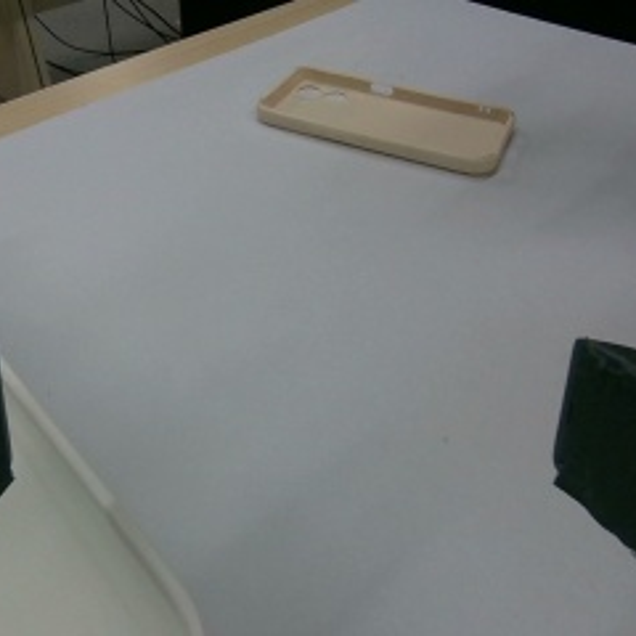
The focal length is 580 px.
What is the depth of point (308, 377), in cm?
25.5
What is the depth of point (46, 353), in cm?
26.7
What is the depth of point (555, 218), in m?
0.33
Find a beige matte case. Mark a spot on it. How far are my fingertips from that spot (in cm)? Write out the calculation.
Where the fingertips would meet: pixel (284, 356), depth ≈ 11.4 cm
Beige matte case: pixel (449, 133), depth ≈ 39.3 cm
Ahead = object depth - fingertip depth = 39.3 - 11.4 = 27.9 cm
Right of the fingertips ≈ 13.7 cm
Down from the fingertips ≈ -13.4 cm
Straight-line distance = sqrt(ahead^2 + right^2 + down^2) = sqrt(27.9^2 + 13.7^2 + (-13.4)^2) = 33.8 cm
